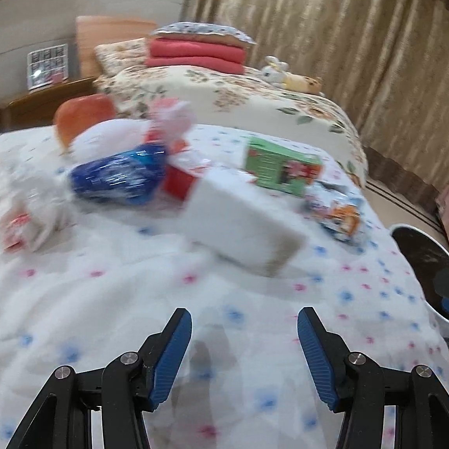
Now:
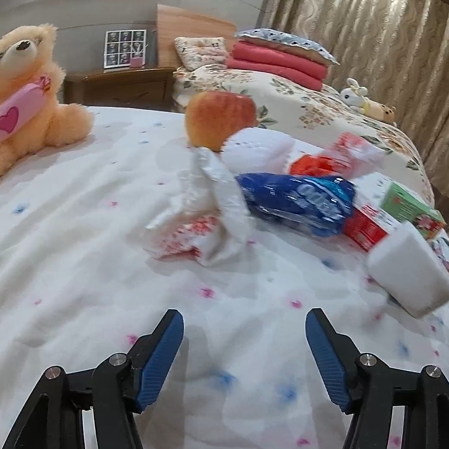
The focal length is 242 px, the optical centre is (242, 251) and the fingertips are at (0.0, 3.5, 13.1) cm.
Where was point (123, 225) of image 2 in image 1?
out of view
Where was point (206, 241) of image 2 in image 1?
[26, 230]
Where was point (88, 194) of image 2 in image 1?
out of view
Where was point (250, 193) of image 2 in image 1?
[76, 181]
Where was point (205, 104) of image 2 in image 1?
[62, 114]
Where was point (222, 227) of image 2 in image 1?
[35, 216]
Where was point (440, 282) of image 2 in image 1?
[276, 228]
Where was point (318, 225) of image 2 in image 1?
[129, 195]
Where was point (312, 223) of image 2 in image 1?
[124, 194]
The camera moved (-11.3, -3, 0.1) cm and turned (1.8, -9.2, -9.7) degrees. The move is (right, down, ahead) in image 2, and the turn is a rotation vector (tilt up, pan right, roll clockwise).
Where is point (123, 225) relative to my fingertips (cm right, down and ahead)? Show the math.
Match in image 1: out of view, so can't triangulate
Depth: about 16.6 cm
Right of the camera: about -8.9 cm
Down from the camera: about -1.9 cm
Offset = (right, down, depth) - fingertips = (-8.9, -1.9, 16.6) - (0.0, 3.5, 13.1) = (-8.9, -5.4, 3.5) cm
If I closed now, would that point be between the fingertips? no
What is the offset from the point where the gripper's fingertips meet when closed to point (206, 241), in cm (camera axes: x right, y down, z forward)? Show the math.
Match in image 1: (26, 230)
Lens distortion: too large to triangulate
Depth: about 14.8 cm
Right of the camera = (x - centre x) * depth / focal length = (206 - 242) * 14.8 / 242 = -2.2 cm
Down from the camera = (y - centre y) * depth / focal length = (241 - 251) * 14.8 / 242 = -0.6 cm
Offset = (right, down, depth) - fingertips = (-2.2, -0.6, 14.8) - (0.0, 3.5, 13.1) = (-2.2, -4.1, 1.7) cm
If I closed now, would that point be between the fingertips? no
